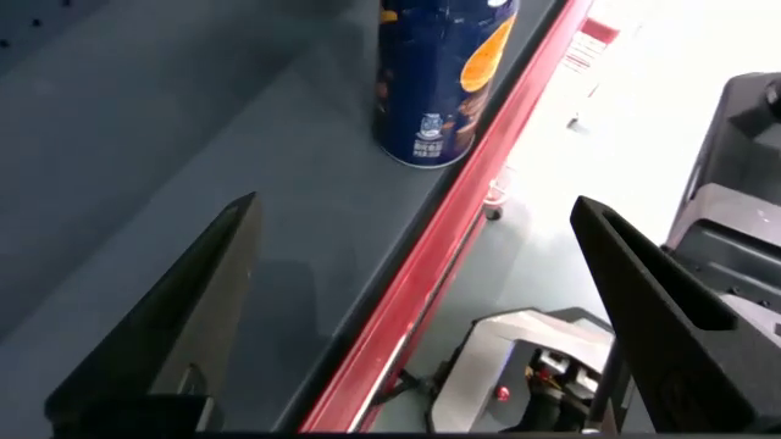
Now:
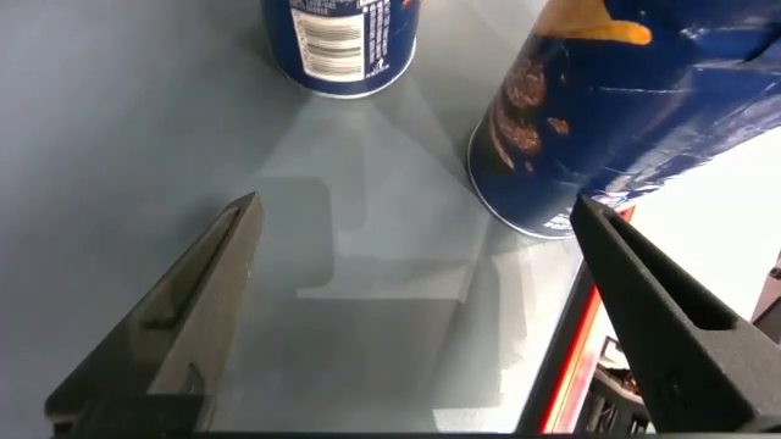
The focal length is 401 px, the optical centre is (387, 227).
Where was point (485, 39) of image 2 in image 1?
hidden
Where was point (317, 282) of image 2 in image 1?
[279, 160]
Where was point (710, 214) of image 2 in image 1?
[538, 142]
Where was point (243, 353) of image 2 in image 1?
[229, 193]
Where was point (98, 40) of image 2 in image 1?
[161, 28]
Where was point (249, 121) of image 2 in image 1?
[248, 75]
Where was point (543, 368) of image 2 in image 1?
[415, 215]
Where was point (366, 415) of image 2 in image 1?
[300, 229]
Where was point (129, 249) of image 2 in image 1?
[167, 137]
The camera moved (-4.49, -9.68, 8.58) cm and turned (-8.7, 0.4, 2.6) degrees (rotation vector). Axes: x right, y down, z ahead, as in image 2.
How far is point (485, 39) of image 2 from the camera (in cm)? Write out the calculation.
In image 1: hidden, so can't triangulate
Estimated depth ≈ 18.9 cm
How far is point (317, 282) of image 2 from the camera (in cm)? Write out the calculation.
In image 1: (279, 160)
Lens distortion: small
Without the rotation = (279, 160) rotated by (8.7, -0.4, -2.6) degrees = (267, 100)
Shift in y = 100 - 282 = -182 px
Pixels from centre = 100 - 227 = -127 px
Depth = (focal length · move down - pixels from centre · move ahead) / shift = (401 · (-9.68) - (-127) · 8.58) / (-182) = (-3881.68 - (-1089.66)) / (-182) = -2792.02 / (-182) = 15.3 cm
